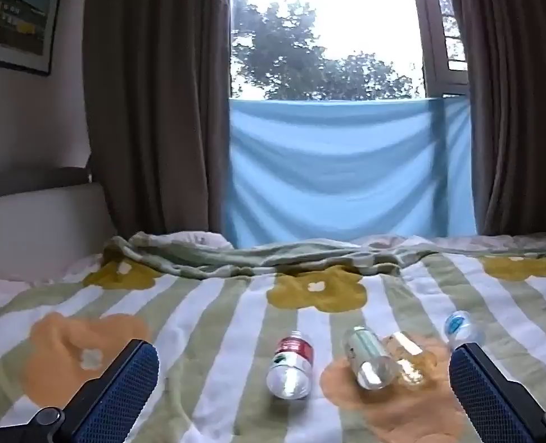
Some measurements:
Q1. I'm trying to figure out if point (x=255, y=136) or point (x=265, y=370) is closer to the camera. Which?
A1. Point (x=265, y=370).

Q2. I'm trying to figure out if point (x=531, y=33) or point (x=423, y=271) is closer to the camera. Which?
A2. Point (x=423, y=271).

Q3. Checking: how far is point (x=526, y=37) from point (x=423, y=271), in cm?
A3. Roughly 116.8 centimeters.

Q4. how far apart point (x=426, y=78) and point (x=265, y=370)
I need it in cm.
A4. Roughly 135.2 centimeters.

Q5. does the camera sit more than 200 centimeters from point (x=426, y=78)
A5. Nope.

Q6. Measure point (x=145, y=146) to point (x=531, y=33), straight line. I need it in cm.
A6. Roughly 166.0 centimeters.

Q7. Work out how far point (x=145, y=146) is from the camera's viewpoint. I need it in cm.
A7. Roughly 120.6 centimeters.

